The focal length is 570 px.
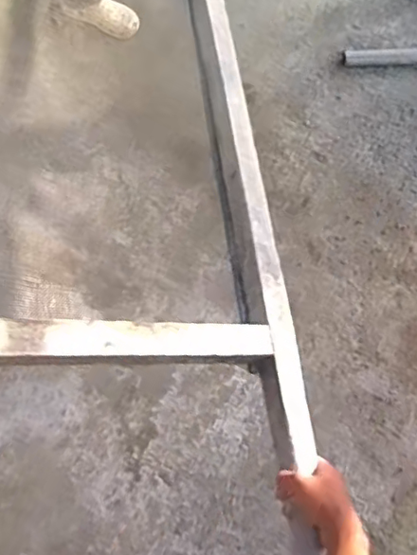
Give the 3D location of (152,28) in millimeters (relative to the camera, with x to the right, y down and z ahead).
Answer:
(-187, -823, 1805)

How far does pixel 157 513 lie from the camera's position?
1.352m

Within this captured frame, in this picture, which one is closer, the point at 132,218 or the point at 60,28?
the point at 60,28

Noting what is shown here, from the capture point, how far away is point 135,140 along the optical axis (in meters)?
1.694

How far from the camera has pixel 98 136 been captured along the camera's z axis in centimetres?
167.5

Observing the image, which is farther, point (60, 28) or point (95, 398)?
point (95, 398)

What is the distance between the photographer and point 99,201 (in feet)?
5.337

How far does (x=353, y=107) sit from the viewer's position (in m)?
1.741

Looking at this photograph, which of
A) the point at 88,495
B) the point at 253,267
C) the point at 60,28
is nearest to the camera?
the point at 253,267

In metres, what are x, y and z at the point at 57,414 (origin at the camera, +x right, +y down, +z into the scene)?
(-0.365, 0.322, 1.433)

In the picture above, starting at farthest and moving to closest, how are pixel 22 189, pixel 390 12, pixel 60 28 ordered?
pixel 390 12 → pixel 22 189 → pixel 60 28

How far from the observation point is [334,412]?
143.2 centimetres

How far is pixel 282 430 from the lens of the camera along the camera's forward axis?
0.775 m

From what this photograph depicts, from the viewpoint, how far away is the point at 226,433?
4.604 ft

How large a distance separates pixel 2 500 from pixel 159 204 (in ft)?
2.683

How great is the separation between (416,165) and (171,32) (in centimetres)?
88.2

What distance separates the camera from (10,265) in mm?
687

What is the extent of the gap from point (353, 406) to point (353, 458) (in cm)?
11.6

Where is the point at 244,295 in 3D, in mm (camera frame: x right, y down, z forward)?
(54, 22, 860)

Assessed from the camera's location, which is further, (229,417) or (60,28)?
(229,417)

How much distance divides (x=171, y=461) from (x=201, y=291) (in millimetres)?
417

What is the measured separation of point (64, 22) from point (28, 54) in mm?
125

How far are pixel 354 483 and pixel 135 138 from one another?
109.3 centimetres
